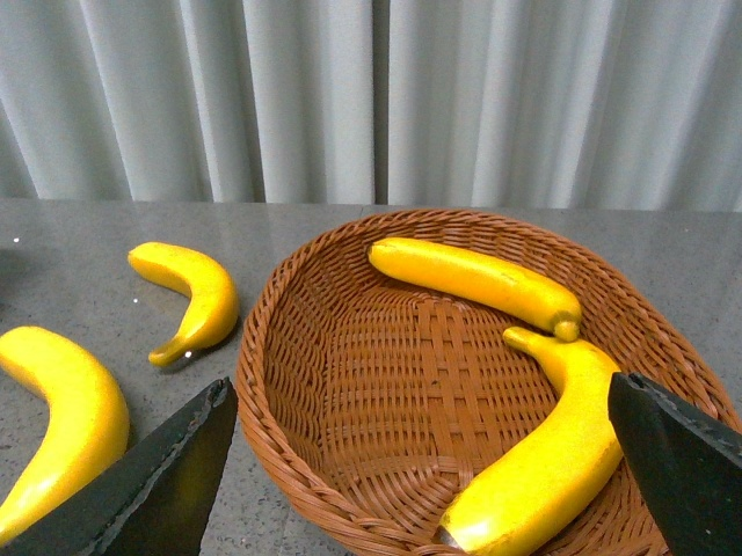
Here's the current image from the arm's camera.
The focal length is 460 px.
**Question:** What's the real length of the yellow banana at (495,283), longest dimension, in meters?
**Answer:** I'd put the yellow banana at (495,283) at 0.175 m.

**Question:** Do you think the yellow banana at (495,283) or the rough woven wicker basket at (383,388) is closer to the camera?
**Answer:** It's the rough woven wicker basket.

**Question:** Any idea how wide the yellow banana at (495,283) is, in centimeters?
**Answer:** 3.8 cm

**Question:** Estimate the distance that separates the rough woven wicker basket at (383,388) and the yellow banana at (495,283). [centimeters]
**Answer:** About 12.5 cm.

